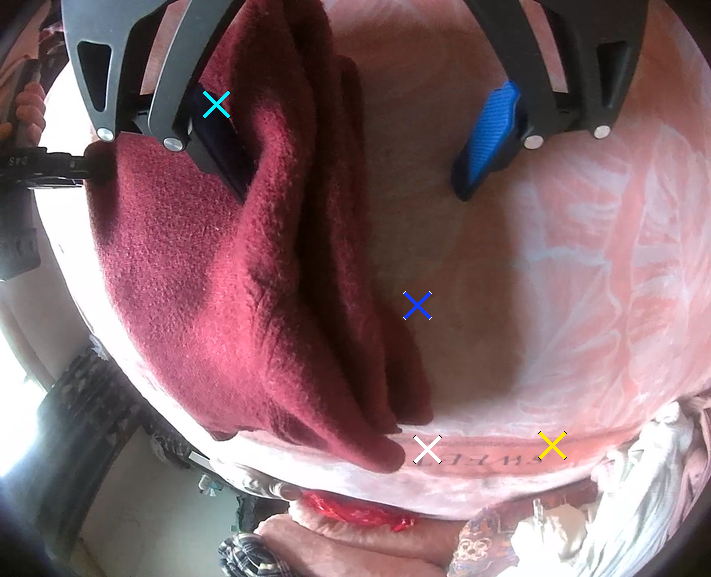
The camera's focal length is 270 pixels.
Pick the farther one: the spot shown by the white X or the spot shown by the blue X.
The spot shown by the white X

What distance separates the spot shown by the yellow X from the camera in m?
0.207 meters

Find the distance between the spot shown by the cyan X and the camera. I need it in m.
0.067 meters

